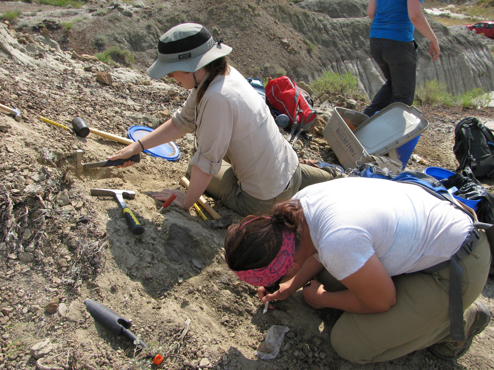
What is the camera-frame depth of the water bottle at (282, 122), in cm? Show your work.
Edge pixels: (275, 120), (289, 120)
Physical size parallel to the image plane ≈ 20.3 cm
Apparent size = 289 − 275 = 14 px
Focal length ≈ 310 px
Distance = focal length × physical size ÷ apparent size = 310 × 20.3 ÷ 14 = 449.5 cm
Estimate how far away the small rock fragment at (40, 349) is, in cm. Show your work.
Edge pixels: (31, 354), (51, 343)
Physical size parallel to the image plane ≈ 11.3 cm
Apparent size = √((51 − 31)² + (354 − 343)²) = 23 px
Distance = focal length × physical size ÷ apparent size = 310 × 11.3 ÷ 23 = 152.3 cm
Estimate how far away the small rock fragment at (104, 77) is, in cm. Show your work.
Edge pixels: (95, 78), (112, 78)
Physical size parallel to the image plane ≈ 21.2 cm
Apparent size = 112 − 95 = 17 px
Distance = focal length × physical size ÷ apparent size = 310 × 21.2 ÷ 17 = 386.6 cm
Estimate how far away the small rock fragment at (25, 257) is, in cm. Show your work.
Edge pixels: (18, 256), (34, 256)
Physical size parallel to the image plane ≈ 9.5 cm
Apparent size = 34 − 18 = 16 px
Distance = focal length × physical size ÷ apparent size = 310 × 9.5 ÷ 16 = 184.1 cm
